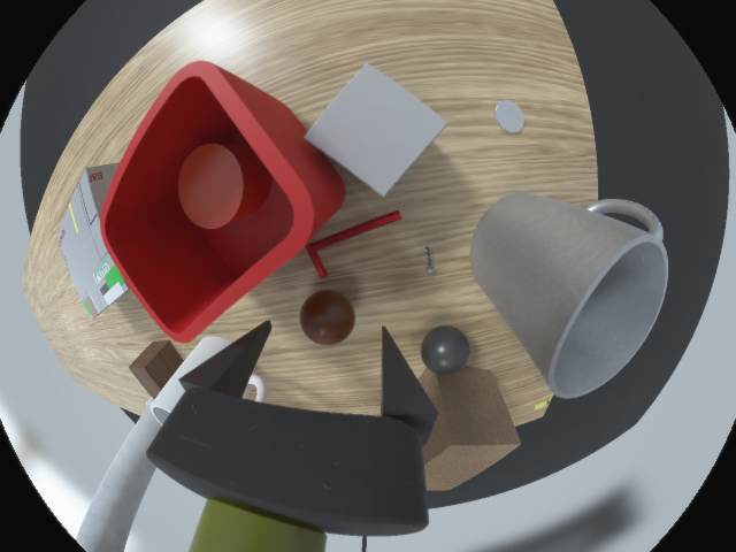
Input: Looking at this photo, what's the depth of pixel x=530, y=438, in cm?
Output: 153.6
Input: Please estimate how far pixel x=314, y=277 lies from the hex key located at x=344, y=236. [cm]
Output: 4.2
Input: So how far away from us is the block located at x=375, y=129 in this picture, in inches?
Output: 3.8
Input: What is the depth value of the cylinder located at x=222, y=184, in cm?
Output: 11.2
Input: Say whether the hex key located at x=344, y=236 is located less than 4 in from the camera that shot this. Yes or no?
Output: no
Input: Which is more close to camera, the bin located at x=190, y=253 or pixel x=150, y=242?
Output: pixel x=150, y=242
